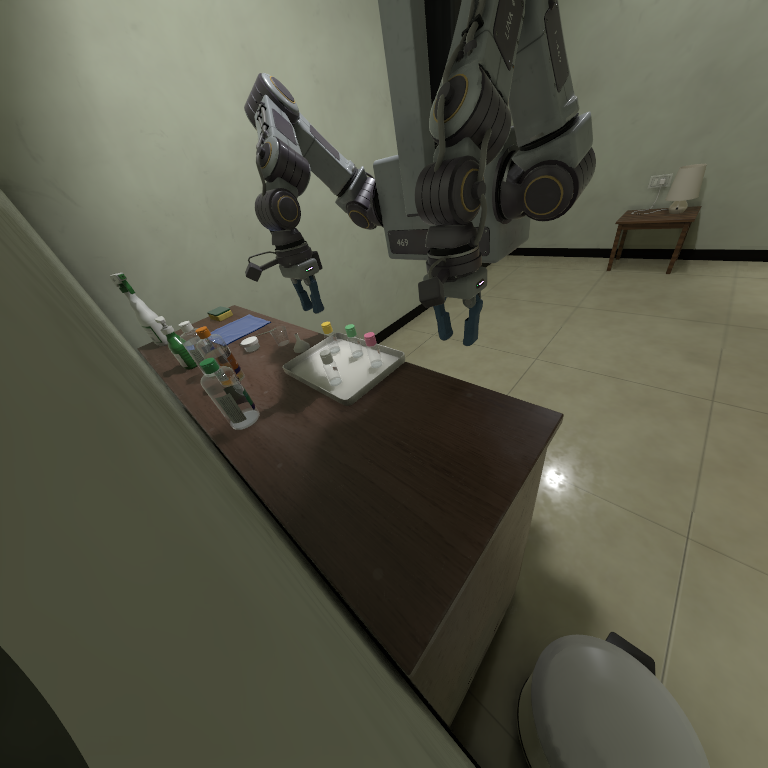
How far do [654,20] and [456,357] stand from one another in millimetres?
2691

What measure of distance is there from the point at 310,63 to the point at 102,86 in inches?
37.40

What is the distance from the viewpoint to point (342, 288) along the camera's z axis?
2.021 meters

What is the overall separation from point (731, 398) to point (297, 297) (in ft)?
7.521

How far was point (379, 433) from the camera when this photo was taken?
53.7 centimetres

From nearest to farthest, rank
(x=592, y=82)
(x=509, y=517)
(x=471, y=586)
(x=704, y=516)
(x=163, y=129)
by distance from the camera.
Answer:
(x=471, y=586), (x=509, y=517), (x=704, y=516), (x=163, y=129), (x=592, y=82)

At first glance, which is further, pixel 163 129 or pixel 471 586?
pixel 163 129

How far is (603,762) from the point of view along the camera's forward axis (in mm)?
458

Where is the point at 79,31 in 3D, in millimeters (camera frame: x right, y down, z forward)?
(-1004, -1162, 961)

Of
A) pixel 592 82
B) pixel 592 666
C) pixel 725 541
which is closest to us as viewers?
pixel 592 666

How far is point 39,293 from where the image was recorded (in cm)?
7.9

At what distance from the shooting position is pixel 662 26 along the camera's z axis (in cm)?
200.6

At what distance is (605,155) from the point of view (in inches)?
99.52

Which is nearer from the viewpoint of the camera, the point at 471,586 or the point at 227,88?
the point at 471,586

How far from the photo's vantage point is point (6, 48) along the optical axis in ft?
2.883

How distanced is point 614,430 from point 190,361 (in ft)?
5.760

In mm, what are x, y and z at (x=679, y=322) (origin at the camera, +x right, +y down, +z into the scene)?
(1915, -399, 1888)

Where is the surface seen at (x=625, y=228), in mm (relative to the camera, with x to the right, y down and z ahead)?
(2017, -1299, 2434)

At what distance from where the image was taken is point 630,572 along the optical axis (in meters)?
0.940

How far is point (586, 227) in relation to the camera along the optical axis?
113.71 inches

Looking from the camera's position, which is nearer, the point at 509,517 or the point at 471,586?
the point at 471,586

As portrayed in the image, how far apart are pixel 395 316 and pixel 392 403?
2.008m

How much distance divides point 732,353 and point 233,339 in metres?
2.495
